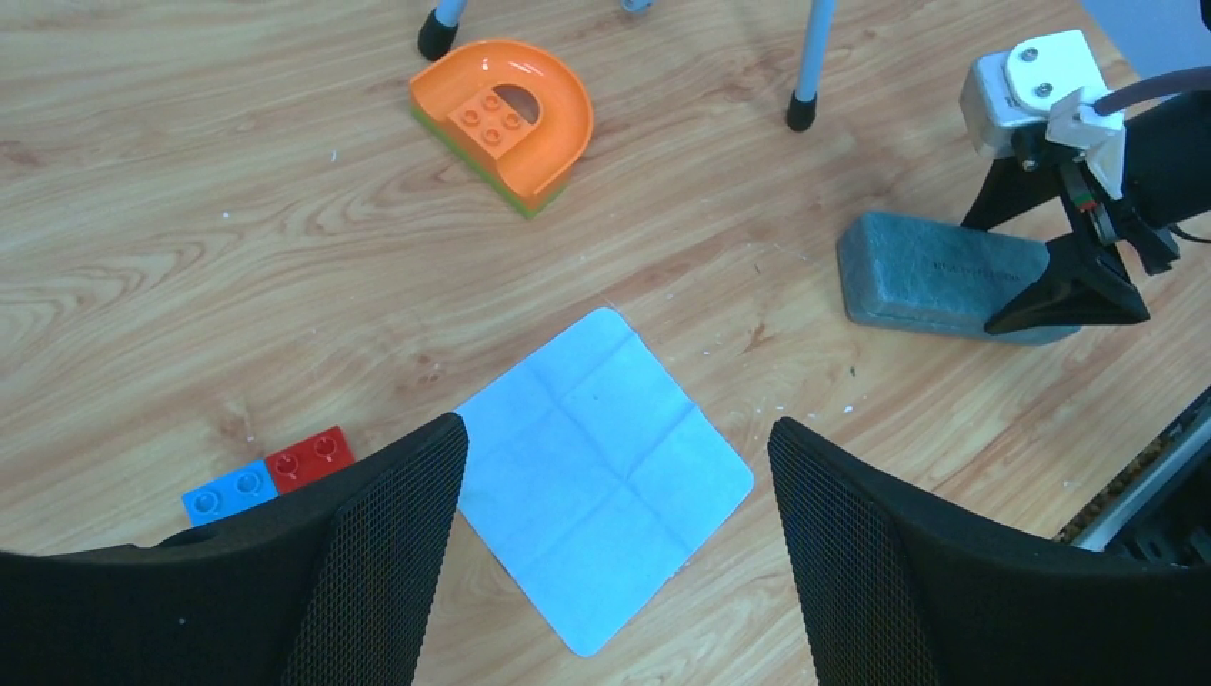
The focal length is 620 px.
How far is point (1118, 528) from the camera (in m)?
0.403
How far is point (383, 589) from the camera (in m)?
0.098
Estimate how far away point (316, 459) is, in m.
0.259
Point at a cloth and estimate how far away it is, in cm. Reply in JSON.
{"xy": [606, 458], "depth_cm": 33.1}
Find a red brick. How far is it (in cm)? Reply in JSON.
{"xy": [312, 458], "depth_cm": 25.9}
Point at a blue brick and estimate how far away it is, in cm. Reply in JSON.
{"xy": [230, 493], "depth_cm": 24.7}
